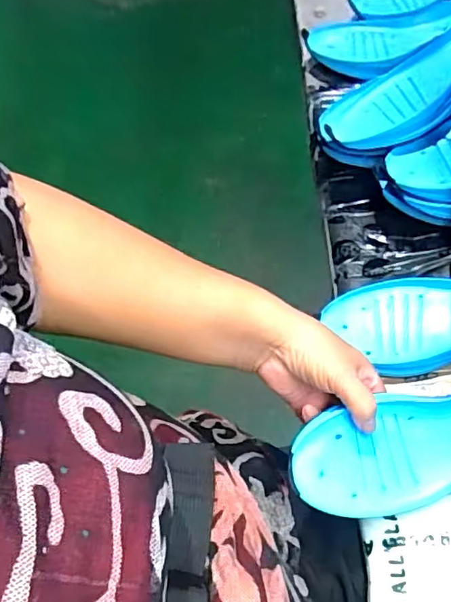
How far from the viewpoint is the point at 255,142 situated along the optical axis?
6.487 feet

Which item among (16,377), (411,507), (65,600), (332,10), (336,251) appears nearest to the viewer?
(65,600)

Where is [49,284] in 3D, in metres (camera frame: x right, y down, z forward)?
(-0.111, -0.005, 0.398)

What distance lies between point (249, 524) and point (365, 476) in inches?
4.94

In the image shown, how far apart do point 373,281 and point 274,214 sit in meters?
1.33

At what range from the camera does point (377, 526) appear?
0.42 metres

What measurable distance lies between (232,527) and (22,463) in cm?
15.4

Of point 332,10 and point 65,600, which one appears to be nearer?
point 65,600

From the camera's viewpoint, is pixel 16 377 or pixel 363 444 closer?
pixel 16 377

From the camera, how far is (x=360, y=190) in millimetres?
644

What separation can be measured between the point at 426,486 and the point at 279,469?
14.1 cm

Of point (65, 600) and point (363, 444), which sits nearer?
point (65, 600)

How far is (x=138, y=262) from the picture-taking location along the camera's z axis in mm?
417

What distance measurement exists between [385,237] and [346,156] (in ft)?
0.35

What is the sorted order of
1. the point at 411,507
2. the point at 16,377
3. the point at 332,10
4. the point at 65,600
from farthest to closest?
the point at 332,10 > the point at 411,507 > the point at 16,377 > the point at 65,600

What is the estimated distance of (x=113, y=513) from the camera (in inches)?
8.54

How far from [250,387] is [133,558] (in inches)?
24.31

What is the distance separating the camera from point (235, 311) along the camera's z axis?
0.41 meters

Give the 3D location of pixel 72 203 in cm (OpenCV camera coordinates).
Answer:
(-9.9, -6.0, 42.6)

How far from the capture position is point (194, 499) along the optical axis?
31.3cm

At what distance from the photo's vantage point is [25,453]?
20.1 cm

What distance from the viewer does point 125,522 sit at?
0.716 ft

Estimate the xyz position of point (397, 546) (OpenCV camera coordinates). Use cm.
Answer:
(14.4, 20.7, 40.4)
